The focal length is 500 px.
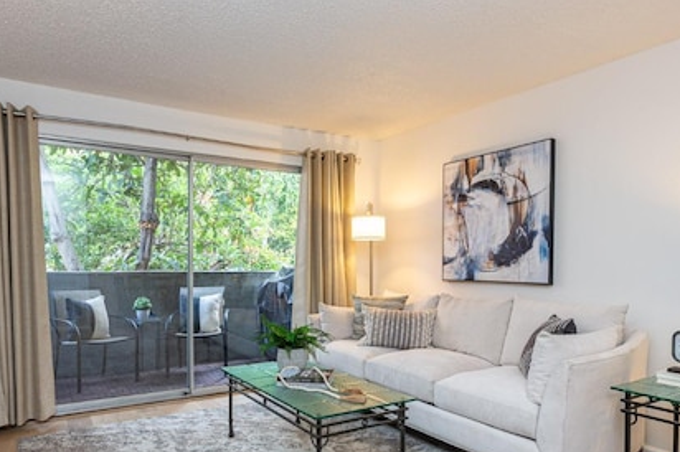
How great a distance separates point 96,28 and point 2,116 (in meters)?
1.21

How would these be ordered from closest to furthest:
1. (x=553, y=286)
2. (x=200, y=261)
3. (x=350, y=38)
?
1. (x=350, y=38)
2. (x=553, y=286)
3. (x=200, y=261)

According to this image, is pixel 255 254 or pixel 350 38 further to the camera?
pixel 255 254

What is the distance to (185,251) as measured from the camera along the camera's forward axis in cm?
417

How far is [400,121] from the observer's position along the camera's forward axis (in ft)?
15.0

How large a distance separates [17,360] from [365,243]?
3.21 m

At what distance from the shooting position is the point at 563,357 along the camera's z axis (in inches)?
94.8

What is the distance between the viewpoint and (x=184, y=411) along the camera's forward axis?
3691 millimetres

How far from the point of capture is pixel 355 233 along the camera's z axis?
4.59 metres

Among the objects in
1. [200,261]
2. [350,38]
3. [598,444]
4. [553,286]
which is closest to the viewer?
[598,444]

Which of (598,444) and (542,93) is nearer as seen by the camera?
(598,444)

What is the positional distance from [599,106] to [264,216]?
2763 millimetres

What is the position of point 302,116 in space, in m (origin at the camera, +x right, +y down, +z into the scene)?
(-0.32, -0.92, 4.39)

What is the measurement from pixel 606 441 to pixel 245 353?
2.97 metres

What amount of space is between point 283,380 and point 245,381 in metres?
0.25

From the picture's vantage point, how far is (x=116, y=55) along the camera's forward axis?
10.2 feet

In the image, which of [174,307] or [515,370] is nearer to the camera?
[515,370]

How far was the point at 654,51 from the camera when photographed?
10.0ft

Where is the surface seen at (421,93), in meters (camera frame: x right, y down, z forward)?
(0.59, -0.96, 3.82)

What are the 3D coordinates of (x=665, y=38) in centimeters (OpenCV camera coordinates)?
(180, -102, 295)

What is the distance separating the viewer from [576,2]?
255cm

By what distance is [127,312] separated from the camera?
3.91 metres

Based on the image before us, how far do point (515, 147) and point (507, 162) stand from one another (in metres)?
0.12
